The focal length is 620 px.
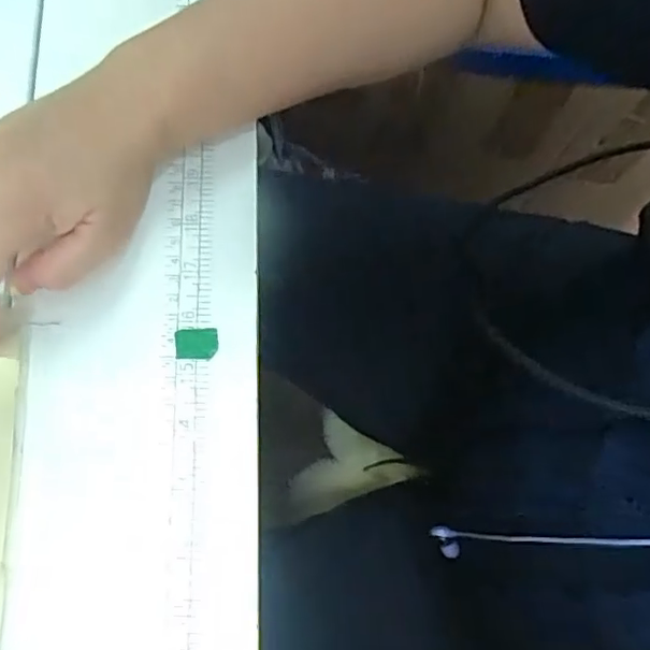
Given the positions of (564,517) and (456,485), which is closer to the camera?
(564,517)

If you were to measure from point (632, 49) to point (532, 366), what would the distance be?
0.155m

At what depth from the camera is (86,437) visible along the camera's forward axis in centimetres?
25.7

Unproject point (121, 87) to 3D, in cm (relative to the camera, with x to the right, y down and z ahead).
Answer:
(-9.0, -10.4, 26.2)

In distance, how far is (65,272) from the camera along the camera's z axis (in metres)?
0.256

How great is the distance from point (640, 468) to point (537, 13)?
0.208m

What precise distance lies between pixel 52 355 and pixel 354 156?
0.468m

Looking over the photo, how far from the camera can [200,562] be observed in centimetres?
25.4

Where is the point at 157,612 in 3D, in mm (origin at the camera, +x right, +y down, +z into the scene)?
(-70, 119, 244)

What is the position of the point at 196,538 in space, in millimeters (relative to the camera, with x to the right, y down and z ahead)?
(-56, 91, 255)

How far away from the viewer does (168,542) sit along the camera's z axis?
9.91 inches

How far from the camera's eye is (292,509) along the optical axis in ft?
1.864

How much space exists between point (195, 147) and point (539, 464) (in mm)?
238

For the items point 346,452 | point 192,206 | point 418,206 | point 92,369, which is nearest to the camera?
point 92,369

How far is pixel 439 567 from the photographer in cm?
41.5

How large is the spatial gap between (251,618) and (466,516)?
7.07 inches

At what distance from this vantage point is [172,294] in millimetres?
286

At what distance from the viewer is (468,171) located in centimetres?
67.1

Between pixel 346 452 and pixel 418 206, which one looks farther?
pixel 346 452

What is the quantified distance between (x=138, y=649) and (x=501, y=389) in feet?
0.798

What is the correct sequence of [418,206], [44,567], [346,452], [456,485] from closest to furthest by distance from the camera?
[44,567] → [456,485] → [418,206] → [346,452]

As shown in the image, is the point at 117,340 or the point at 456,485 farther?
the point at 456,485

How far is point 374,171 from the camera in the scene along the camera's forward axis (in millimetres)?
682
